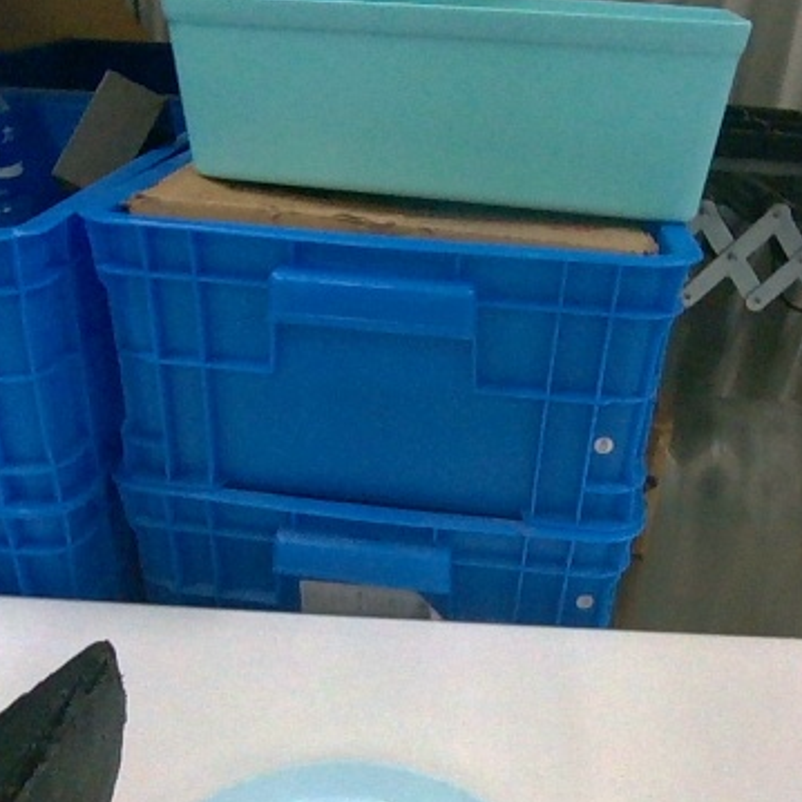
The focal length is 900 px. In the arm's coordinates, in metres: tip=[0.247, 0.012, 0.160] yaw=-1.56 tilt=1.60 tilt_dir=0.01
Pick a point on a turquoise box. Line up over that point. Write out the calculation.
Turquoise box: at (454, 90)
Where the gripper would land: below the image
Offset right in the image ≈ 0.009 m
Offset up in the image ≈ 0.442 m
Image right, in the arm's axes = (cos(yaw), sin(yaw)) = (cos(-1.56), sin(-1.56)) = (0.011, -1.000)
Image up, in the arm's axes = (-sin(yaw), cos(yaw)) = (1.000, 0.011)
Move = offset right · image right + offset up · image up = 0.009 · (0.011, -1.000) + 0.442 · (1.000, 0.011) = (0.442, -0.004) m
Goal = tip + move = (0.247, 0.012) + (0.442, -0.004) = (0.689, 0.008) m
Distance to move = √(0.442² + (-0.004)²) = 0.442 m
Already lined up (within 0.02 m)? 0.442 ≥ 0.02, so no
